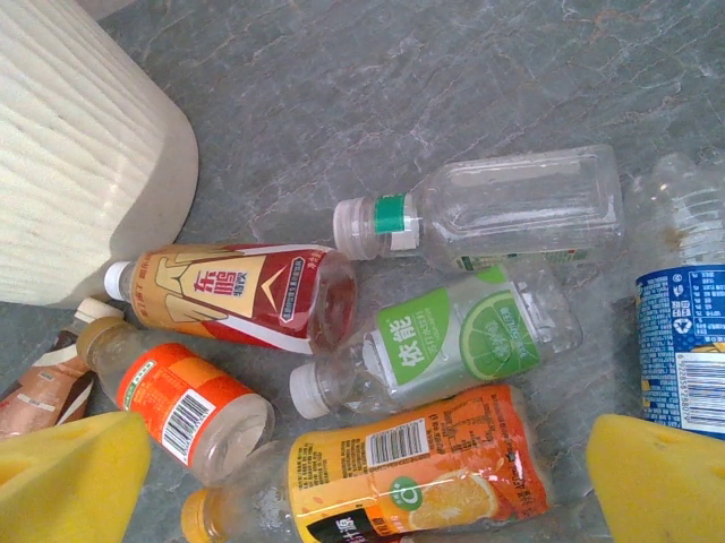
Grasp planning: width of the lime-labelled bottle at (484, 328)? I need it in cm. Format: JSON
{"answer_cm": 5.4}
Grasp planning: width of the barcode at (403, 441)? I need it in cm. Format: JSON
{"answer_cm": 1.5}
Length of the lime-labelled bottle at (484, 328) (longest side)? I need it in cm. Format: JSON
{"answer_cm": 16.0}
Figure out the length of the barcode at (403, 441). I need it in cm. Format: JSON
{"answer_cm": 3.2}
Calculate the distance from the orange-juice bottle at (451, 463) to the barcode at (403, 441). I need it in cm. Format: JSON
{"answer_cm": 2.6}
